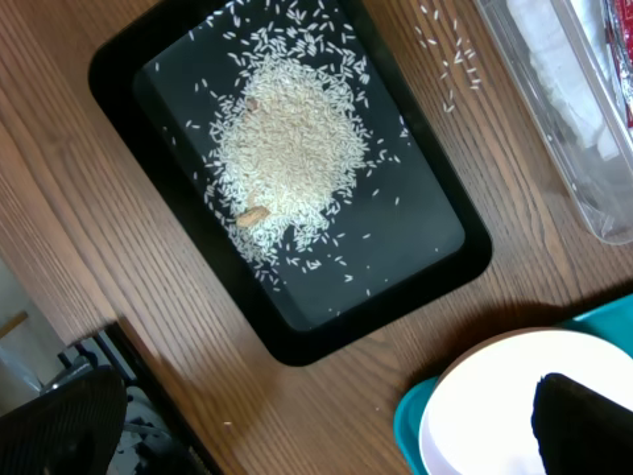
Along the camera's viewing axis, the point at (446, 450) is 37.6 cm out.
The distance separating the point at (92, 310) and the point at (120, 173) is roughly 12.7 cm.
The scene depth at the point at (520, 268) is 33.8 cm.
Relative to the camera, the point at (296, 252) sits at a depth of 35.1 cm.
The distance from the camera to the point at (414, 438) is 38.1 cm.
Between the point at (92, 310) and the point at (239, 94), the one that comes first in depth is the point at (239, 94).
The point at (120, 173) appears at a camera distance of 35.1 cm.
